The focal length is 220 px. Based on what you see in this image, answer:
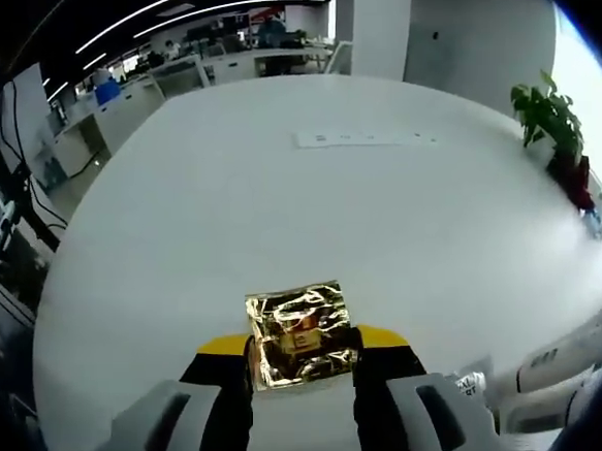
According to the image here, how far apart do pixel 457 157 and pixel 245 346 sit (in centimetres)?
43.9

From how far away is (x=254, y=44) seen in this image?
255.4 cm

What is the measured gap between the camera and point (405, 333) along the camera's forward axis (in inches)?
5.68

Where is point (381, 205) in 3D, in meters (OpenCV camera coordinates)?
(0.091, -0.022, 0.235)

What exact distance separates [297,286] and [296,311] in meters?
0.054

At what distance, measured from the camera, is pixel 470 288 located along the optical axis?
0.162 m

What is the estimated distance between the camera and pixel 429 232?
8.21 inches

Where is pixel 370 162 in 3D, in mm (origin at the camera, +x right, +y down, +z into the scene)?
(99, -90, 292)

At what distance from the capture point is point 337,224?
21.8 cm

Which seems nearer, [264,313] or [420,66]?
[264,313]

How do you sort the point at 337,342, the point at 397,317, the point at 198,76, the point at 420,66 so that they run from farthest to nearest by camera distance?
1. the point at 420,66
2. the point at 198,76
3. the point at 397,317
4. the point at 337,342

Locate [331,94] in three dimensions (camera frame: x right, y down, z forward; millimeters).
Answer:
(85, -359, 516)

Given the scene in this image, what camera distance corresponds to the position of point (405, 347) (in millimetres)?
73

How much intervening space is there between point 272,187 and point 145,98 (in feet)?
7.158

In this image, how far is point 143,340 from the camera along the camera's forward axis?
0.137 m

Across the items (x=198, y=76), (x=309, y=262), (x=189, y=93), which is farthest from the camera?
(x=198, y=76)

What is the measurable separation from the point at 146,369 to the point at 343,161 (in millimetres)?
334

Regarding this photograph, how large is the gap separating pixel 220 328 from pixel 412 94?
2.763 feet

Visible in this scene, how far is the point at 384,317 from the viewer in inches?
6.09

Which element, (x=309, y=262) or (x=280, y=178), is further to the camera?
(x=280, y=178)

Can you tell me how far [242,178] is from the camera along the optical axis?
0.892 ft

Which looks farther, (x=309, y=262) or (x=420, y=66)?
(x=420, y=66)

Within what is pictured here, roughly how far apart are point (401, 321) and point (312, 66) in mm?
3361
